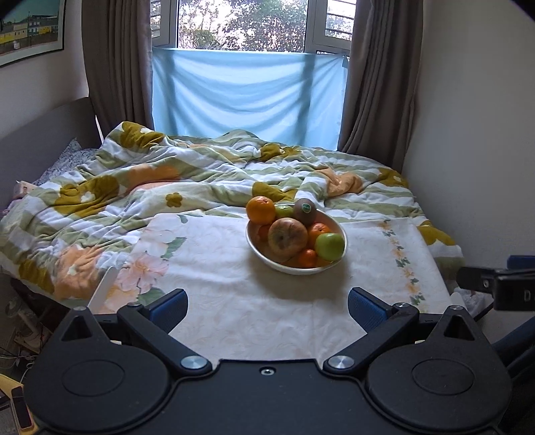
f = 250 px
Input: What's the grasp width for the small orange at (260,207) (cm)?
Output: 5.4 cm
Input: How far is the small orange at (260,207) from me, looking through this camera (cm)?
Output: 46.4 cm
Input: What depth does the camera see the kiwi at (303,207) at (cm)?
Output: 46.8 cm
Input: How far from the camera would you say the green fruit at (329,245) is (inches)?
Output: 16.3 in
